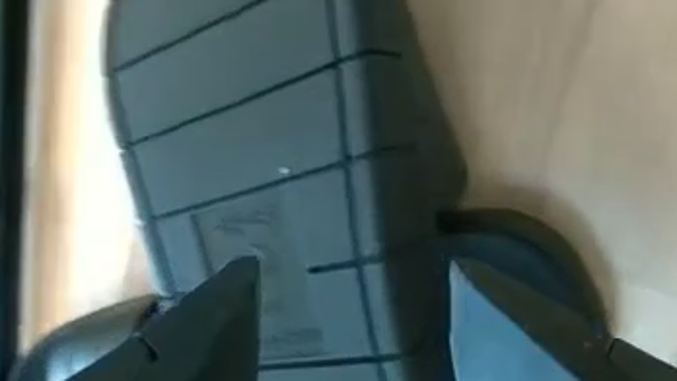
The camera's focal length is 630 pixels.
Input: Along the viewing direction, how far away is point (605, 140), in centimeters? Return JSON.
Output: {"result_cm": 21.3}
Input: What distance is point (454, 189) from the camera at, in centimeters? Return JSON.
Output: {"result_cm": 22.7}
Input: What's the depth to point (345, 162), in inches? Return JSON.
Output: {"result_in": 7.0}
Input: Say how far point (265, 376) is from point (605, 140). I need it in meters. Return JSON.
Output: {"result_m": 0.136}
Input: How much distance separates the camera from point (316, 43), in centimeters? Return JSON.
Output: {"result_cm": 17.9}
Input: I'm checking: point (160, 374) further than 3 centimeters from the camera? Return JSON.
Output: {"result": true}
